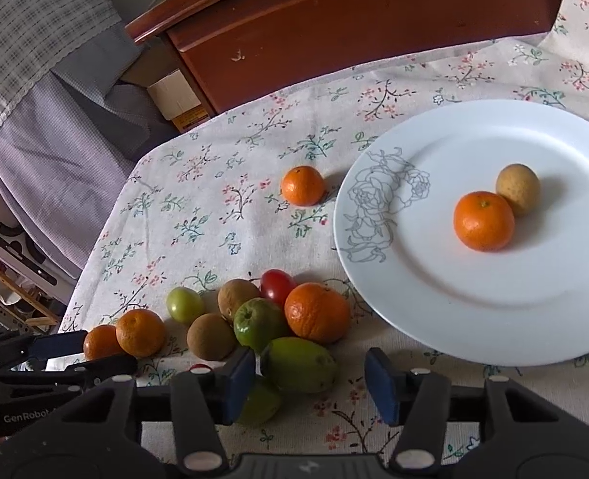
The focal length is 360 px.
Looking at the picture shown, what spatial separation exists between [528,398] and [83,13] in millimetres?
710

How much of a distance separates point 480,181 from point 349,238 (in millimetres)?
93

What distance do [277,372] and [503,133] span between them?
217mm

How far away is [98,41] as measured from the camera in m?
0.489

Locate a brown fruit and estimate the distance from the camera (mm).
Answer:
[517, 188], 164 mm

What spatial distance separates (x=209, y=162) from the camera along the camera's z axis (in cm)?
36.8

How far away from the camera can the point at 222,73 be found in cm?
36.6

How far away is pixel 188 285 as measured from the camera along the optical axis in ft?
0.849

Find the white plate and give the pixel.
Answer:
(507, 321)

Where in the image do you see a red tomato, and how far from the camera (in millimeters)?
(277, 285), 201 millimeters

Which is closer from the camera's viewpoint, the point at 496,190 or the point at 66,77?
the point at 496,190

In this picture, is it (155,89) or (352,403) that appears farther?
(155,89)

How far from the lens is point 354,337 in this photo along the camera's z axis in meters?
0.176

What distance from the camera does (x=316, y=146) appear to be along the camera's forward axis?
11.90 inches

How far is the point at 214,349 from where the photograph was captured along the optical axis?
0.626 ft

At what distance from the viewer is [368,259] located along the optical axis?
7.47 inches

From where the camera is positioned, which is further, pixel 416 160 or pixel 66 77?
pixel 66 77

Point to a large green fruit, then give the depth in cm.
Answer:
(298, 363), 15.4 cm

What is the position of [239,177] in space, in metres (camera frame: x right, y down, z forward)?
(-0.050, -0.057, 0.323)

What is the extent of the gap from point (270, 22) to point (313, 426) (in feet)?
1.145

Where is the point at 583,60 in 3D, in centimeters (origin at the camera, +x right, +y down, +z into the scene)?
(27.7, -18.4, 23.4)
